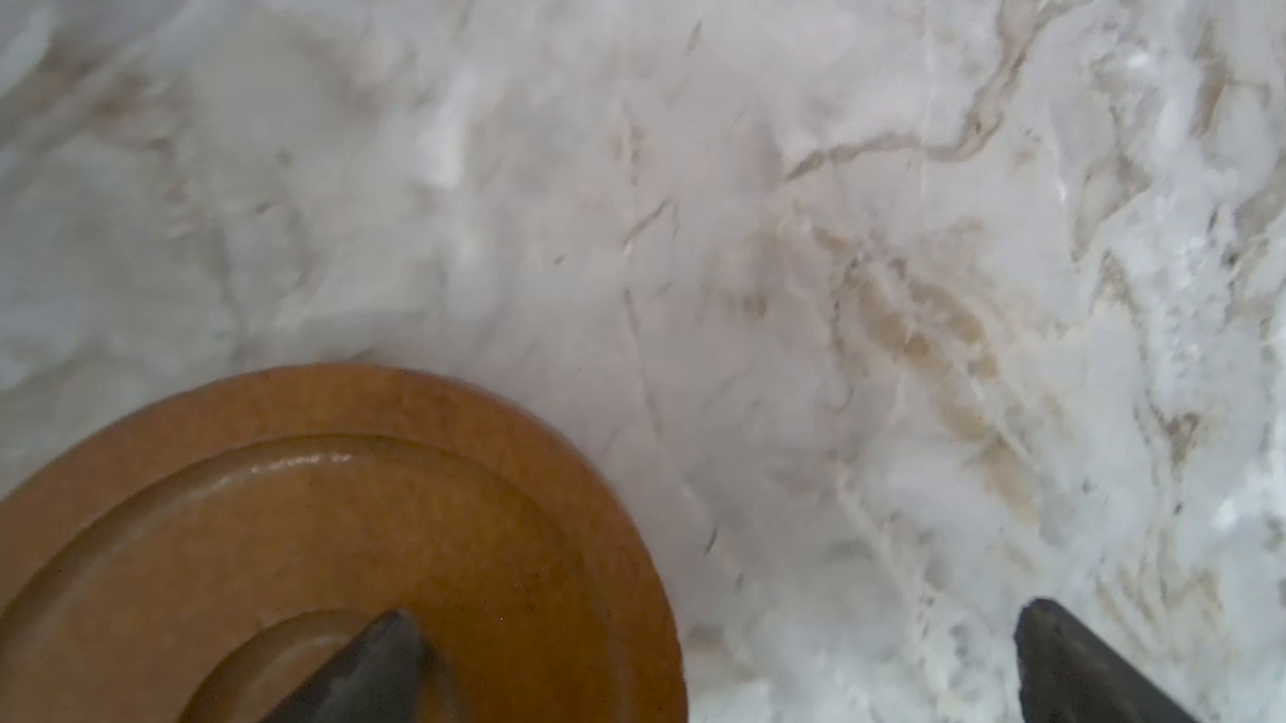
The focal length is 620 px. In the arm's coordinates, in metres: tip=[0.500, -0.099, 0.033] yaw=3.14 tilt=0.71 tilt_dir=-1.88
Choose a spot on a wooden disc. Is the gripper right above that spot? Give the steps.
Wooden disc: at (298, 500)
Where the gripper would land: (690, 605)
Error right in the picture ≈ -0.063 m
Error up in the picture ≈ 0.020 m
Picture right, in the arm's axes = (cos(yaw), sin(yaw)) = (cos(3.14), sin(3.14)) = (-1.000, 0.002)
Picture up, in the arm's axes = (-sin(yaw), cos(yaw)) = (-0.002, -1.000)
Move = error right × picture right + error up × picture up = -0.063 × (-1.000, 0.002) + 0.020 × (-0.002, -1.000) = (0.063, -0.020) m
Target = tip + move = (0.500, -0.099) + (0.063, -0.020) = (0.563, -0.119) m
Length of the move = √(0.063² + (-0.020)²) = 0.066 m
Lined up (within 0.02 m)? 0.066 ≥ 0.02, so no
